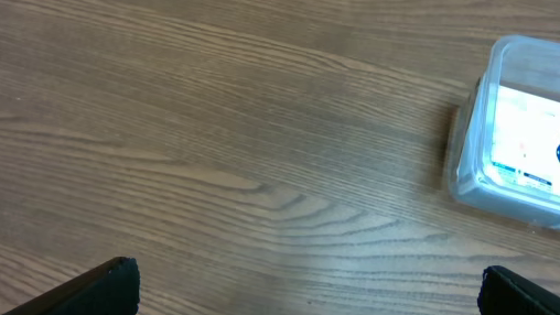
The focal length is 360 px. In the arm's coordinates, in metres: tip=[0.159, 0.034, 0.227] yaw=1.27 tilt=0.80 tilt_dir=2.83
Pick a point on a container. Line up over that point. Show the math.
Container: pixel (552, 163)
Where the gripper would land: (301, 279)
Gap right in the image ≈ 0.220 m
Gap up in the image ≈ 0.097 m
Image right, in the arm's axes = (cos(yaw), sin(yaw)) = (cos(1.27), sin(1.27)) = (0.296, 0.955)
Image up, in the arm's axes = (-sin(yaw), cos(yaw)) = (-0.955, 0.296)
Move = gap right × image right + gap up × image up = 0.220 × (0.296, 0.955) + 0.097 × (-0.955, 0.296) = (-0.028, 0.239) m
Target = tip + move = (0.159, 0.034) + (-0.028, 0.239) = (0.131, 0.273) m
Length of the move = √((-0.028)² + 0.239²) = 0.241 m
Already lined up (within 0.02 m)? 0.241 ≥ 0.02, so no
